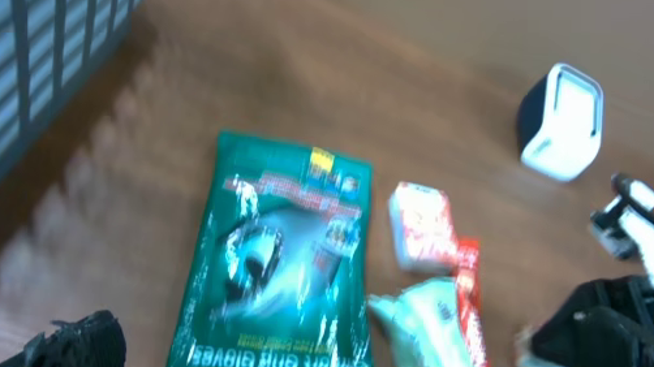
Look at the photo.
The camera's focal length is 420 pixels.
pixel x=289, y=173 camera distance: 14.1 inches
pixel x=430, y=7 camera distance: 22.3 inches
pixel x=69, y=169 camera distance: 12.4 inches
